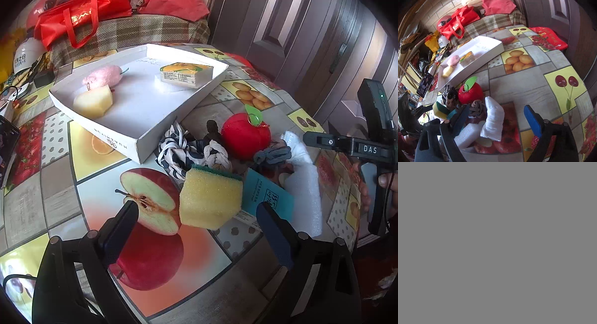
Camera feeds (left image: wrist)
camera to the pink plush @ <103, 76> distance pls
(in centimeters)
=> ~19 cm
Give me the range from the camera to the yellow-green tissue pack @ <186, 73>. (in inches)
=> ~8 in
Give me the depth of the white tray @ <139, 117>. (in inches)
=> ~8 in
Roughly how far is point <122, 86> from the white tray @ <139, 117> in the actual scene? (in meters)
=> ~0.11 m
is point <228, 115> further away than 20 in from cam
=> Nope
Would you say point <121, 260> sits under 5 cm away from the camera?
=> Nope
